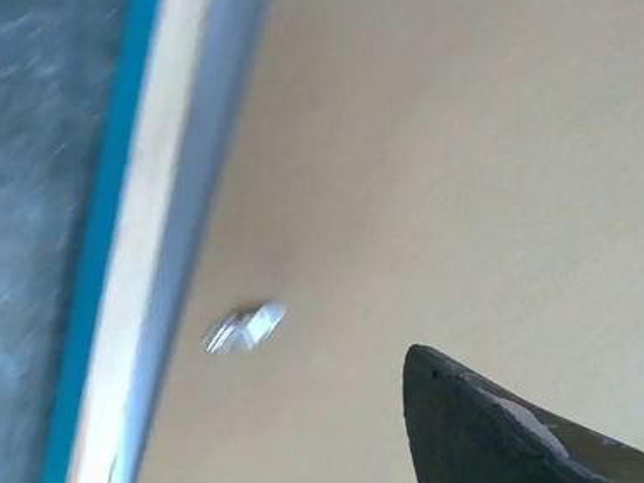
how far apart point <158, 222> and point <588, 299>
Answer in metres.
Estimated: 0.163 m.
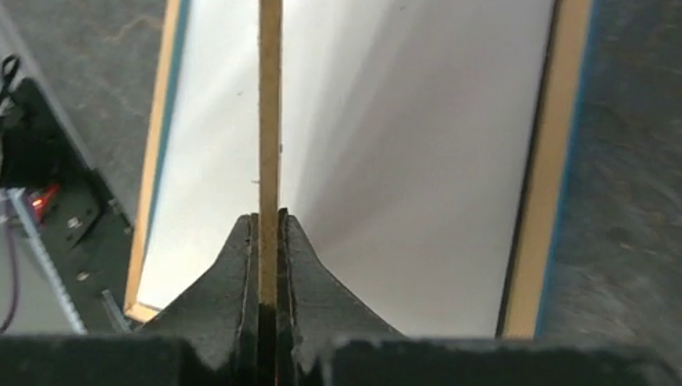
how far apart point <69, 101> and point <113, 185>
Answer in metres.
Estimated: 0.113 m.
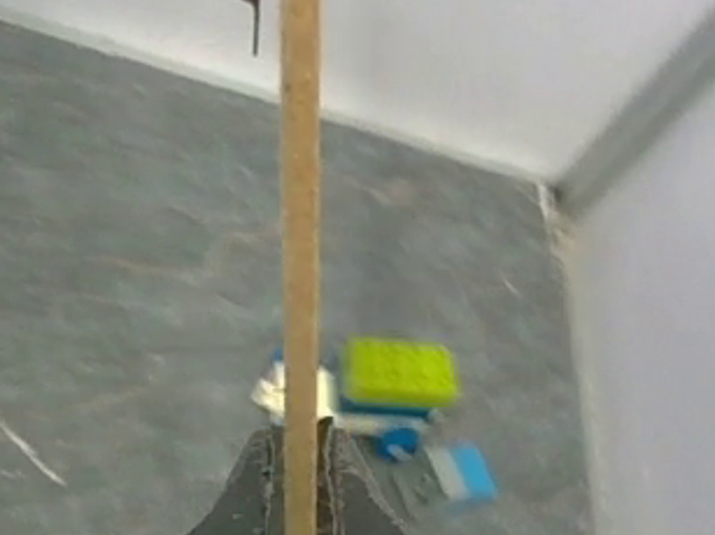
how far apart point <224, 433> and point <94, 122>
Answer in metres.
Estimated: 0.241 m.
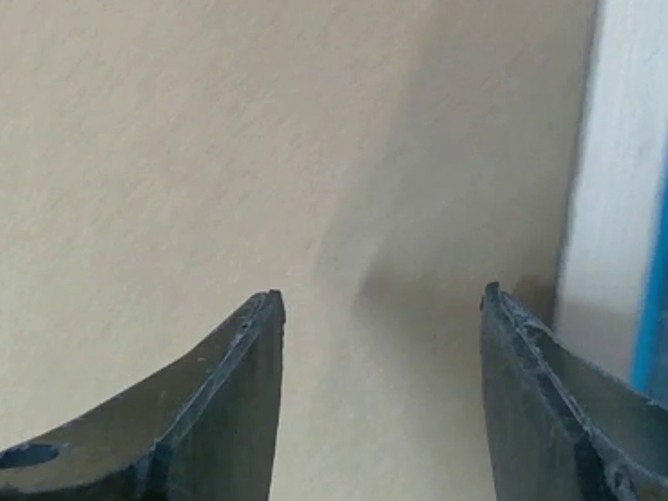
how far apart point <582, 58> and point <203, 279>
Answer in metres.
Estimated: 0.102 m.
